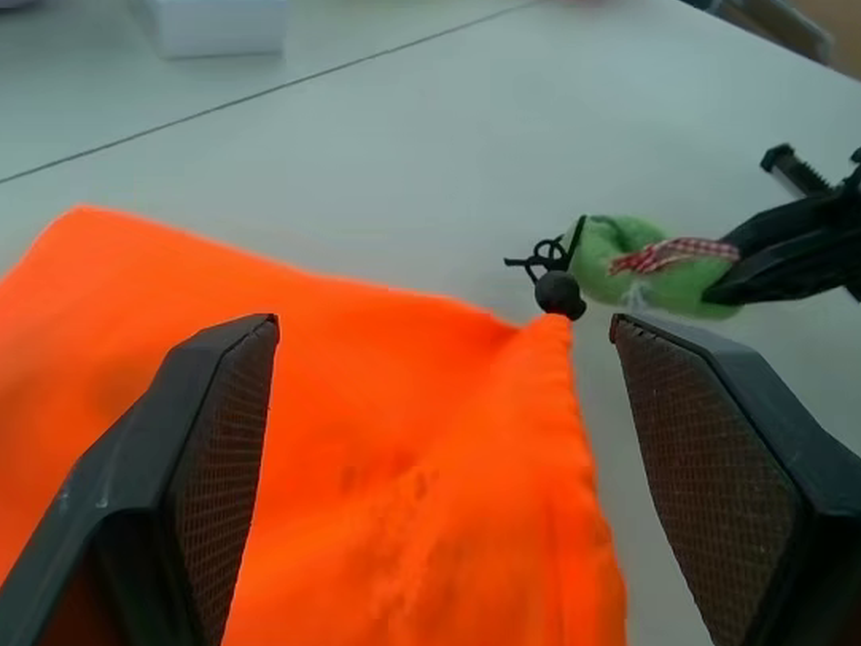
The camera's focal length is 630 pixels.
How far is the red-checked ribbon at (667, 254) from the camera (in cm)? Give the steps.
Actual size ≈ 4.6 cm
Endpoints: (612, 262), (733, 246)
Apparent size = √((733 − 612)² + (262 − 246)²) = 122 px
Depth = focal length × actual size ÷ apparent size = 630 × 4.6 ÷ 122 = 23.8 cm
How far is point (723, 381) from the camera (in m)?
0.07
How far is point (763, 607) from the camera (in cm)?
6.5
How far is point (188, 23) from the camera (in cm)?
35.8
